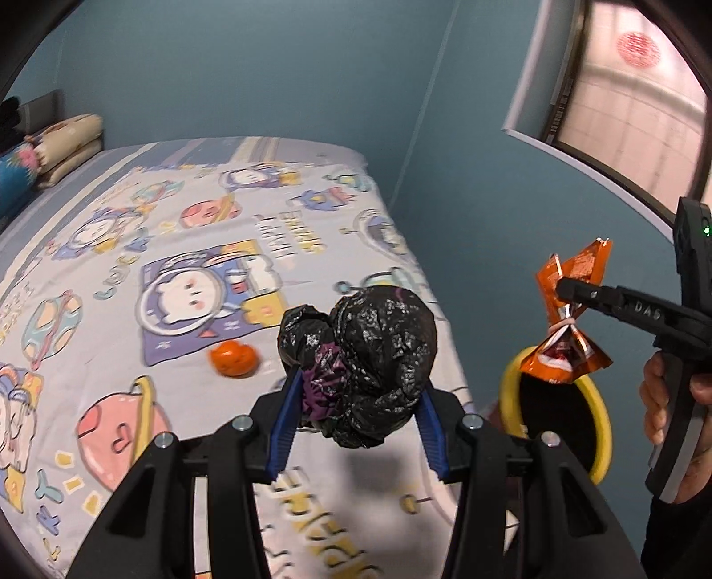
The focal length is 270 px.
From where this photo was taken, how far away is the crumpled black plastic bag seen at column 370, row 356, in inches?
About 4.2 inches.
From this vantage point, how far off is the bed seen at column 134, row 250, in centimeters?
About 44.5 centimeters.
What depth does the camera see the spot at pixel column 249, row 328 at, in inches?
About 15.4 inches.
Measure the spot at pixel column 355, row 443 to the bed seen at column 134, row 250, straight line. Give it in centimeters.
About 61.6 centimeters.
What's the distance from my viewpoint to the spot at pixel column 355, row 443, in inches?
About 4.4 inches.
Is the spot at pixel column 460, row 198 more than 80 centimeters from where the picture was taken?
Yes.
